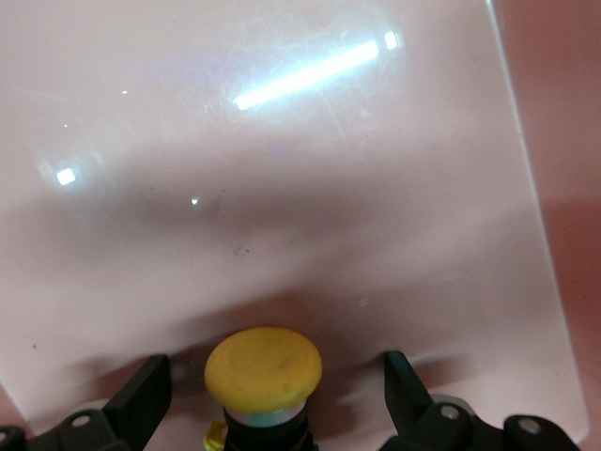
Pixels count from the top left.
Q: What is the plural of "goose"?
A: The plural of "goose" is "geese".
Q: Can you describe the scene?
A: A glossy, pinkish flat sheet with straight edges fills most of the view, with a reddish surface visible beside it. Bright light reflections and small specks show on the sheet. Two black gripper fingers and a rounded yellow pad are at the bottom.
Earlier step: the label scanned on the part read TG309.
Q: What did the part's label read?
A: The part's label read TG309.
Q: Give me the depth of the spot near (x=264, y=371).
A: Depth: 4.9 inches.
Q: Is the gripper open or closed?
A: The gripper is open, with its two black fingers spread apart.
